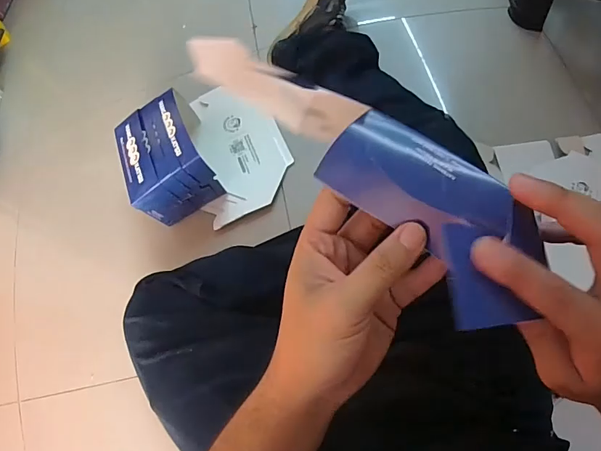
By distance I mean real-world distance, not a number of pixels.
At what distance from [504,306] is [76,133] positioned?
1.034 metres

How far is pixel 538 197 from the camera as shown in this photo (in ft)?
0.592

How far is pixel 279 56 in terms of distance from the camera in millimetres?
742

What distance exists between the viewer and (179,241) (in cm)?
73.7

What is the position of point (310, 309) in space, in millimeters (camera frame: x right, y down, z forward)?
(5, 44, 233)

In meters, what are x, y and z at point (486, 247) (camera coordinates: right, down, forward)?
(0.081, 0.008, 0.184)

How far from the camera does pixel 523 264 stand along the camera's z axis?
0.178 meters

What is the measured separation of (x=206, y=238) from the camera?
2.382ft

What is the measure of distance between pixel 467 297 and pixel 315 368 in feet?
0.300

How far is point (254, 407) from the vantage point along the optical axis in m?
0.244

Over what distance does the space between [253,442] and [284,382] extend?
46 mm

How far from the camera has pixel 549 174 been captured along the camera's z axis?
2.163 ft

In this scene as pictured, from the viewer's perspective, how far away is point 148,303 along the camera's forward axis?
560 mm

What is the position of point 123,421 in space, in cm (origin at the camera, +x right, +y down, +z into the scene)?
(-31.2, 32.0, 66.7)

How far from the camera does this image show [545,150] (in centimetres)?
67.6
